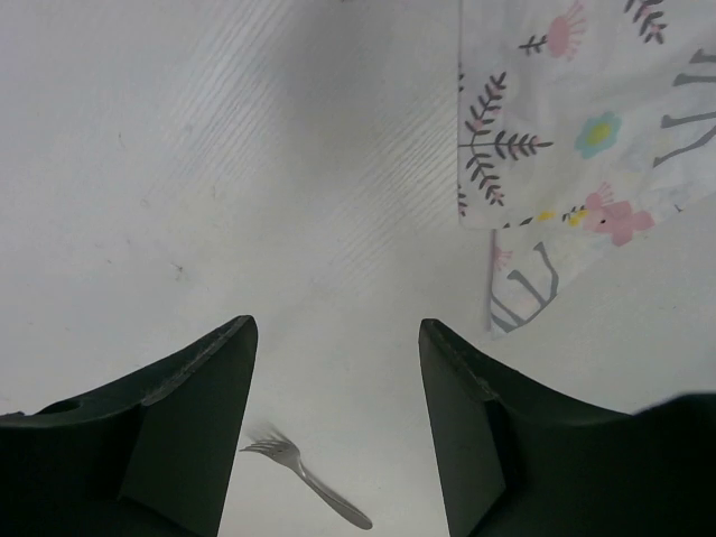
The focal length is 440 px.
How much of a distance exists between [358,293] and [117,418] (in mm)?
241

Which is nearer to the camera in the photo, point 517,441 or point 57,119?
point 517,441

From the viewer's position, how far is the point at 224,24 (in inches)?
8.58

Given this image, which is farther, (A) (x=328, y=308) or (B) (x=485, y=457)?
(A) (x=328, y=308)

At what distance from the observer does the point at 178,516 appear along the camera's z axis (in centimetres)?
8.7

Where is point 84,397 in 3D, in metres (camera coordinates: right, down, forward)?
(-0.050, 0.024, 0.079)

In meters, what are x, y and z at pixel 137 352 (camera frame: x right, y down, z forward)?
(-0.162, 0.062, 0.316)

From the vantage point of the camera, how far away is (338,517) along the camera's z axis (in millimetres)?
438

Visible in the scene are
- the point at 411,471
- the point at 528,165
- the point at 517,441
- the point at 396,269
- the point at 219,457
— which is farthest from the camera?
the point at 411,471

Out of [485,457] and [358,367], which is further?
[358,367]

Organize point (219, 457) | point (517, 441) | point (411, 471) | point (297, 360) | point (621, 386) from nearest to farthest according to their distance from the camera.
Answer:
1. point (517, 441)
2. point (219, 457)
3. point (297, 360)
4. point (621, 386)
5. point (411, 471)

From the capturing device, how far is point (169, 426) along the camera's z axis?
0.083 metres

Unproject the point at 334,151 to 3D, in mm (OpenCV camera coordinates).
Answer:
(-14, -67, 253)

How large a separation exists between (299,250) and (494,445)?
21.9 centimetres

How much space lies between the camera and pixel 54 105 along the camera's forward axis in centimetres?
23.1

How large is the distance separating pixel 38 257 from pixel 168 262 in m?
0.081

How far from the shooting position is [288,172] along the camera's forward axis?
25.7 centimetres

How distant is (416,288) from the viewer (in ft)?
0.997

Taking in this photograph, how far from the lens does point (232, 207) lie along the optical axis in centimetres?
26.6

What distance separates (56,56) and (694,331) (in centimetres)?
46.0

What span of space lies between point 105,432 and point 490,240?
0.262 m

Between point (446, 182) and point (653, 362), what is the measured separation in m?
0.245

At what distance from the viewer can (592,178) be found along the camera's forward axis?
271 millimetres
